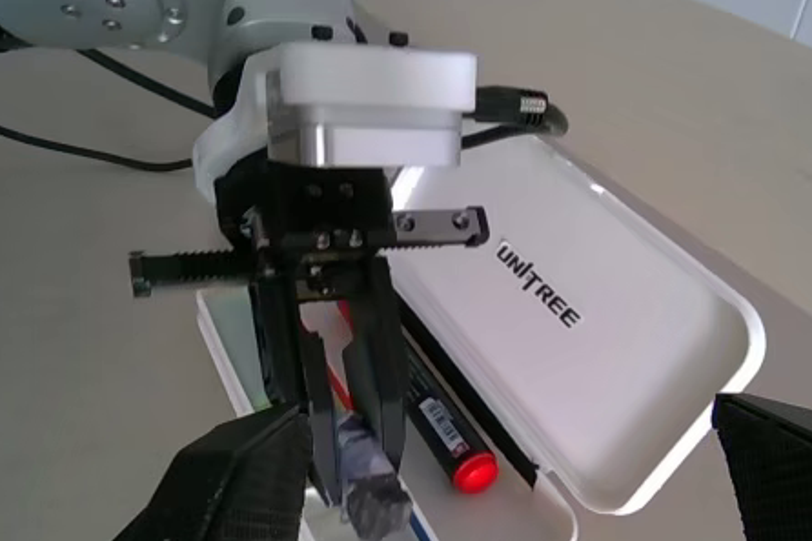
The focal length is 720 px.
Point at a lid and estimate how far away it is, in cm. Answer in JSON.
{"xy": [601, 343], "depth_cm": 26.3}
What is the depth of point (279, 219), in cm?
20.8
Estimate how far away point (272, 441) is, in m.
0.086
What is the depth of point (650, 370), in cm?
24.8
